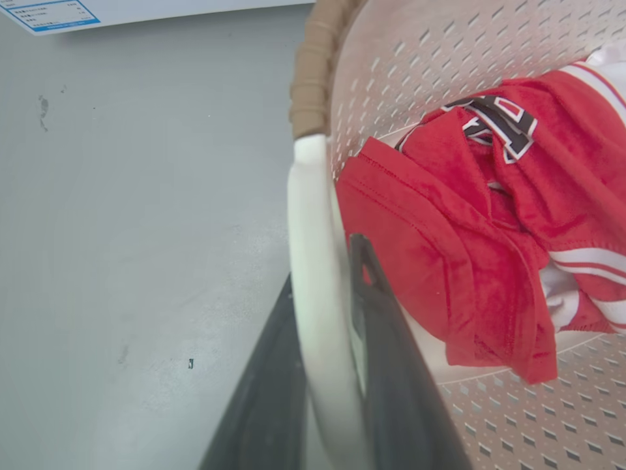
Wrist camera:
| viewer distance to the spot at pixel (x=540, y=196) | 19 cm |
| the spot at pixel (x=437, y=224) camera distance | 19 cm |
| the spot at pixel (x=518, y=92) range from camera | 20 cm |
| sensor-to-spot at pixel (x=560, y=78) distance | 19 cm |
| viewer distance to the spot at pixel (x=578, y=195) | 18 cm |
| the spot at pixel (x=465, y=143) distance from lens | 20 cm |
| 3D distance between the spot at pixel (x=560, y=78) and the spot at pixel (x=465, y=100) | 6 cm |
